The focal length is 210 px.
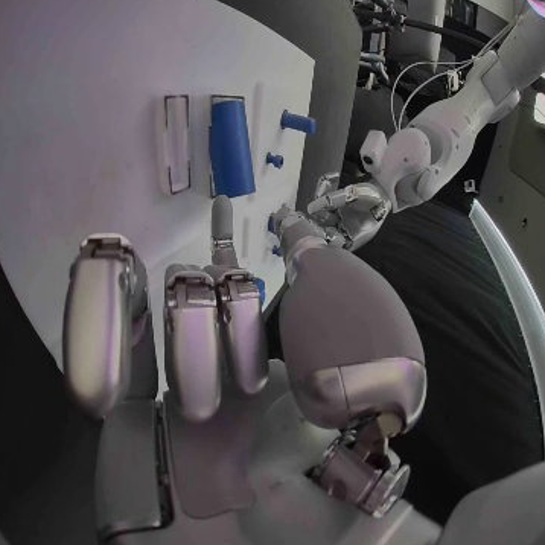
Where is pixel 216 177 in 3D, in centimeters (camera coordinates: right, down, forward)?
(-4.3, -5.8, 14.7)

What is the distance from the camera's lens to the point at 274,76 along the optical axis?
189 mm

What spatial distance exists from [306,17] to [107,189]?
309 millimetres

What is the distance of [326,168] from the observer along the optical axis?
19.83 inches

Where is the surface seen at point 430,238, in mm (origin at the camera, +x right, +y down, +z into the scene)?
(1379, -204, 1478)

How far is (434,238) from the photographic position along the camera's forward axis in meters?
1.483

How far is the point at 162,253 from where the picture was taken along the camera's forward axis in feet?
0.505

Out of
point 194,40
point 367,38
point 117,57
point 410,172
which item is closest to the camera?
point 117,57

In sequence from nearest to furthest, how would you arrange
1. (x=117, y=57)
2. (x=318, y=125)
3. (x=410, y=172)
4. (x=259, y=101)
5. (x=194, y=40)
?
(x=117, y=57)
(x=194, y=40)
(x=259, y=101)
(x=410, y=172)
(x=318, y=125)

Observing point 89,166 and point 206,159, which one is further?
point 206,159

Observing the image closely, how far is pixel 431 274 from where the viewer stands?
119.2cm

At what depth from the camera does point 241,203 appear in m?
0.227

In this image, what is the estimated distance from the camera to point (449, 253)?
1347mm

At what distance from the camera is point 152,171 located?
0.392 ft

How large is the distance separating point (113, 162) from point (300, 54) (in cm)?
26.3

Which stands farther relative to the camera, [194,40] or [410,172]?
[410,172]

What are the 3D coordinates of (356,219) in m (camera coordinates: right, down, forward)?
(0.123, -0.059, 0.279)

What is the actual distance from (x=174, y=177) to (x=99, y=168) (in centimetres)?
5.1

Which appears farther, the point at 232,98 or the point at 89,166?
the point at 232,98

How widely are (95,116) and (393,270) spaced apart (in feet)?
4.717

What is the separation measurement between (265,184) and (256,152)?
0.159 feet

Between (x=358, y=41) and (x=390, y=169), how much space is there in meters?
0.470

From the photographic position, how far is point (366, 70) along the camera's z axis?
3.795 feet
